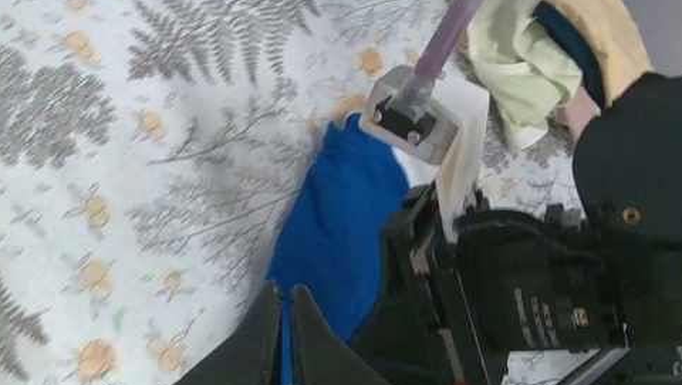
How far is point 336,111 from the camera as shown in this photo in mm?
428

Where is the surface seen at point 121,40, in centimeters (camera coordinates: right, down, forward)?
(-12.9, -8.9, 35.3)

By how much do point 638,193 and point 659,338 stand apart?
0.091 m

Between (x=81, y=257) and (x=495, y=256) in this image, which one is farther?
(x=81, y=257)

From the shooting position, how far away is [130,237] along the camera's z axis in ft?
1.059

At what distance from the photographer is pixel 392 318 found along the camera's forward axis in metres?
0.289

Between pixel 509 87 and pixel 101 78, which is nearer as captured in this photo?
pixel 101 78

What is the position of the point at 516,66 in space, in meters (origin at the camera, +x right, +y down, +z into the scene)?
(0.139, -0.100, 0.502)

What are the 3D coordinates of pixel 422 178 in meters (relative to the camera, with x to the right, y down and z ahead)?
(0.059, -0.010, 0.458)

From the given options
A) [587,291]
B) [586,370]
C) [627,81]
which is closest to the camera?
[587,291]

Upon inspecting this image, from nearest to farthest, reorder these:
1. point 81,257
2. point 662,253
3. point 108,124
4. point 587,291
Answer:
point 662,253 < point 587,291 < point 81,257 < point 108,124

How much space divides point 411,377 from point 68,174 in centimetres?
20.4

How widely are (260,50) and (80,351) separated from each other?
0.727ft

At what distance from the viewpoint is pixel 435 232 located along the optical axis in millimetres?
257

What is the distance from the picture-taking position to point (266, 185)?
1.247ft

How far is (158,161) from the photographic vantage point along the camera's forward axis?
0.345 meters

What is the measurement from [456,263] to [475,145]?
0.167 ft

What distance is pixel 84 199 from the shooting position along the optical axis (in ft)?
1.032

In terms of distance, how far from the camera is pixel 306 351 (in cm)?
10.0

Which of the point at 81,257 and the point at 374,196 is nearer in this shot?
the point at 81,257

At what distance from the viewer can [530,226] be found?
261mm

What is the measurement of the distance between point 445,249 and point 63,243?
0.629 ft

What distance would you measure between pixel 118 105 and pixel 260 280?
0.130 meters
